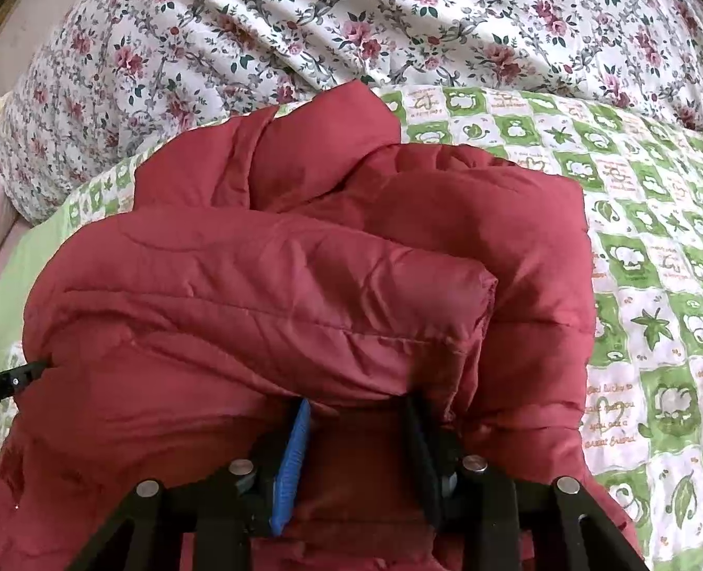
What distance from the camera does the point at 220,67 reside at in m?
0.275

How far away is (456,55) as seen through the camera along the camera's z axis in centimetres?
25.7

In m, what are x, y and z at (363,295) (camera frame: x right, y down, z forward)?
(0.004, 0.003, 0.097)

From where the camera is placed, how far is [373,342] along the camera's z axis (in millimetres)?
98

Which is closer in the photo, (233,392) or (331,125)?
(233,392)

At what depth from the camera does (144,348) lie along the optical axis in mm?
106

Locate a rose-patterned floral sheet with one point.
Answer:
[348, 22]

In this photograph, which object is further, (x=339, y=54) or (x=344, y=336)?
(x=339, y=54)

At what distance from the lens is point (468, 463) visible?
0.228 ft

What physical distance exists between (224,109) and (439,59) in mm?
244

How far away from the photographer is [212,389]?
0.341ft

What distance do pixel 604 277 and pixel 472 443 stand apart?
132 millimetres

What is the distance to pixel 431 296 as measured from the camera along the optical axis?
0.305 ft

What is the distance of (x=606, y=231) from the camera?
0.528 feet

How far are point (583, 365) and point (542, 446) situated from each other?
34 mm

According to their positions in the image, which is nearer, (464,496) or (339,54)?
(464,496)

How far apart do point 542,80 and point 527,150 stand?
122 mm

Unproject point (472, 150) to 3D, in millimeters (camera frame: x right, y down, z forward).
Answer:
(78, -91, 188)
